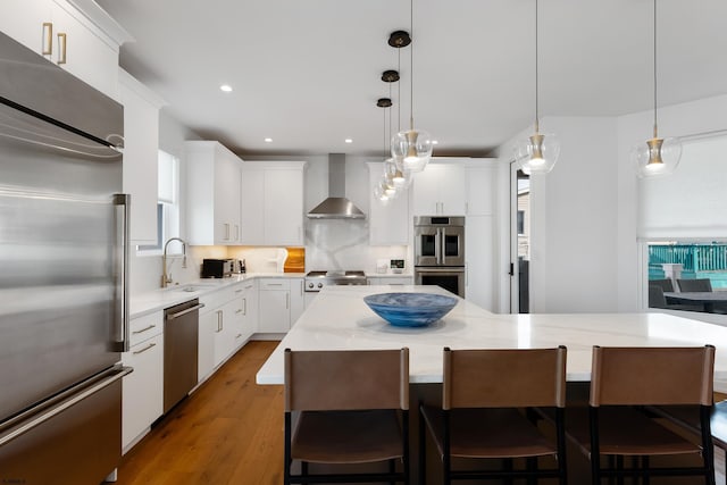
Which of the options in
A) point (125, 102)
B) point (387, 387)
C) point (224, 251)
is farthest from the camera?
point (224, 251)

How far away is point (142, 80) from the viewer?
299 centimetres

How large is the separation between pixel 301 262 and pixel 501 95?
3553 mm

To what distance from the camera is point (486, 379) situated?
1.26 m

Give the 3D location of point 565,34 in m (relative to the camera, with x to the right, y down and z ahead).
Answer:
(1.30, -1.34, 2.39)

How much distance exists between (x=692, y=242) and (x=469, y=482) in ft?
11.4

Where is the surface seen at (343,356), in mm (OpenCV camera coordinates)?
(-66, 379, 1231)

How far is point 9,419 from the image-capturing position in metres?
1.30

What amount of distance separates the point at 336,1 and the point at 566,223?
3213 mm

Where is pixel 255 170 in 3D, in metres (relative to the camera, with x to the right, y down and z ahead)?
(-1.54, -1.01, 5.24)

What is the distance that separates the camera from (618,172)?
396cm

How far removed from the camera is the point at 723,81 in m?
3.09

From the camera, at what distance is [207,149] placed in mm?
4285

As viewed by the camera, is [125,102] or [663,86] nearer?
[125,102]

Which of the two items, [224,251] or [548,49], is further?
[224,251]

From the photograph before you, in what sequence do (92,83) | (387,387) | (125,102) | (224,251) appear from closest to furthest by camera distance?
(387,387) < (92,83) < (125,102) < (224,251)

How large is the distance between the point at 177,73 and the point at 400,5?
72.4 inches

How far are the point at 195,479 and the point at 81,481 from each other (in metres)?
0.57

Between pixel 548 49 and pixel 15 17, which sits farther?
pixel 548 49

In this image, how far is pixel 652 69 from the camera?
9.45ft

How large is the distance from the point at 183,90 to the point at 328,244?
2.94 m

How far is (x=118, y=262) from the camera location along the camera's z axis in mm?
1828

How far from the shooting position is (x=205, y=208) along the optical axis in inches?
169
